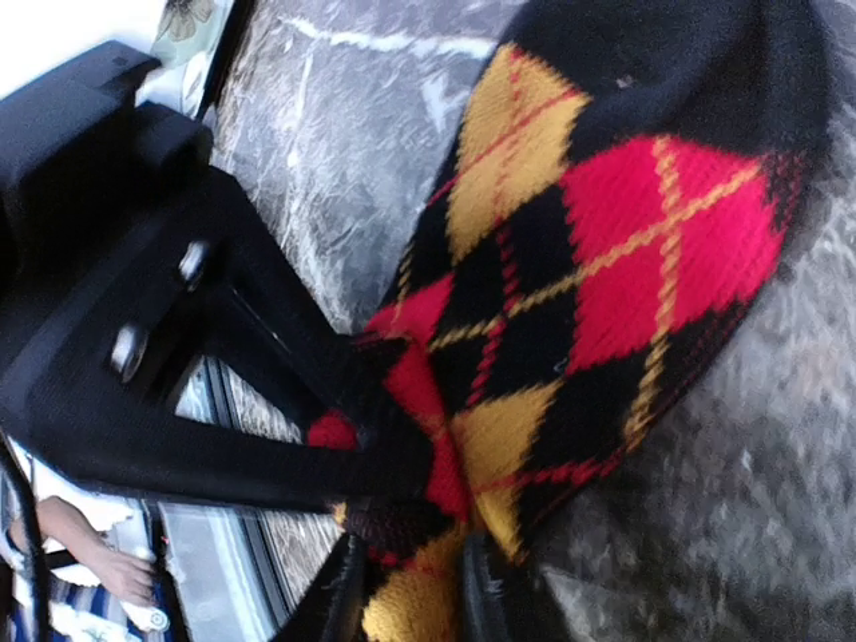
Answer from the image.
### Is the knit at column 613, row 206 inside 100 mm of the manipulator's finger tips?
yes

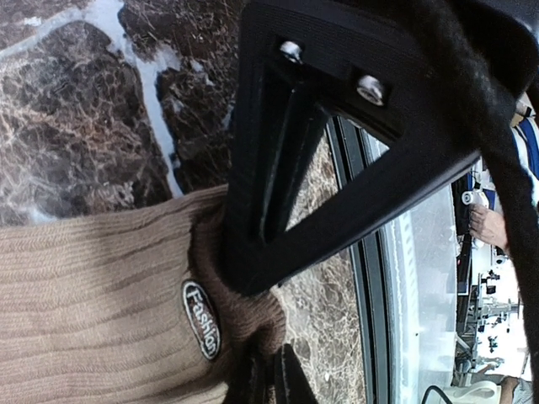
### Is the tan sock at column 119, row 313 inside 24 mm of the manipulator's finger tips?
no

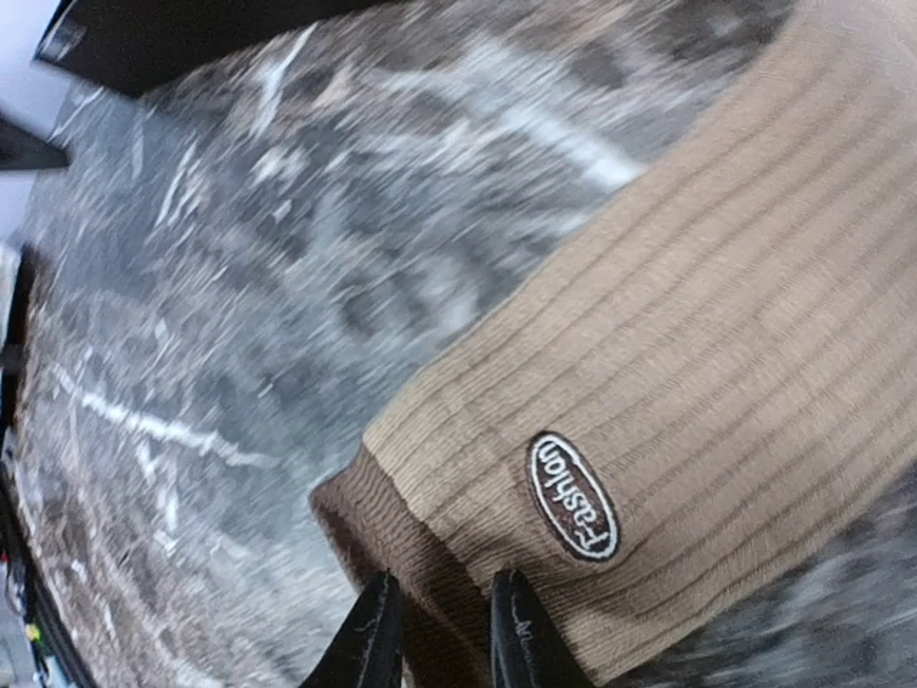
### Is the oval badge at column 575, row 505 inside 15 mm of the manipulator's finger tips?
no

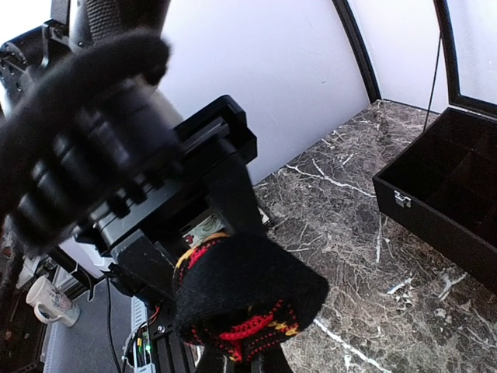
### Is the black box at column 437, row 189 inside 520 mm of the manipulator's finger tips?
yes

